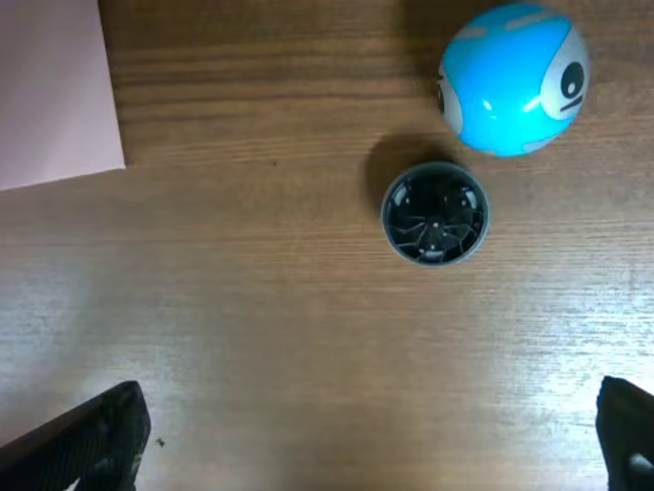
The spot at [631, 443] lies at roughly 77 millimeters from the camera.
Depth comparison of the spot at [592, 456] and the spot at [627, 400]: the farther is the spot at [592, 456].
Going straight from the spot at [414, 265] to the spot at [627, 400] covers 169 millimeters.
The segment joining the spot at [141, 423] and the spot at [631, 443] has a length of 99 millimeters.
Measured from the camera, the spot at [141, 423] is 99 millimeters away.
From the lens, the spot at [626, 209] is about 216 millimeters away.
